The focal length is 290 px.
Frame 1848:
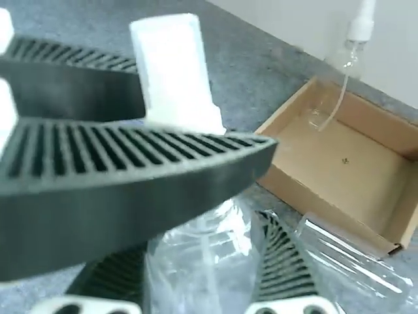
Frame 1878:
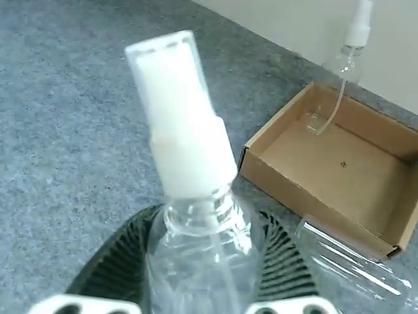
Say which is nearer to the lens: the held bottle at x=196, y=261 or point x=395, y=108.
the held bottle at x=196, y=261
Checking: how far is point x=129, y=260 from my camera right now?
approximately 3.6 inches
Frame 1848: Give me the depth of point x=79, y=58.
approximately 3.7 inches
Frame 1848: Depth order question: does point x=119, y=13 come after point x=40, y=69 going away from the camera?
yes
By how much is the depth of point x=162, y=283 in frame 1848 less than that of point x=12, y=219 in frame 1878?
6.2 inches
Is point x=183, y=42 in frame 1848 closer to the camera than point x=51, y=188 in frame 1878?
yes
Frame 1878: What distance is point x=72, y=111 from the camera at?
approximately 13.4 inches
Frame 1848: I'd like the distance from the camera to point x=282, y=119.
approximately 12.8 inches
